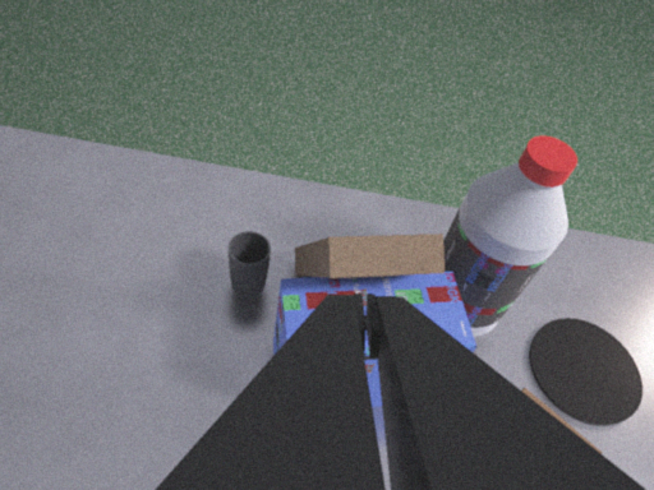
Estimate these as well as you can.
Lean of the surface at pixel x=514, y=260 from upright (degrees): 0
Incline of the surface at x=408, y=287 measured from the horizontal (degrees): 0
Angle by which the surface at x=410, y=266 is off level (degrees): 34
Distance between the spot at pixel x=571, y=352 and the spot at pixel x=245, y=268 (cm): 26.2
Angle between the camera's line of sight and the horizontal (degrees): 52
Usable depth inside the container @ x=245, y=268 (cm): 3.9
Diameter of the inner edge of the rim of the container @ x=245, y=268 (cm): 2.8
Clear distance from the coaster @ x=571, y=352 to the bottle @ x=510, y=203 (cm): 2.9
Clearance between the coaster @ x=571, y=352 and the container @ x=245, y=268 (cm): 21.3
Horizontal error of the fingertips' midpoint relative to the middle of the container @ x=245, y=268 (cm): 17.5
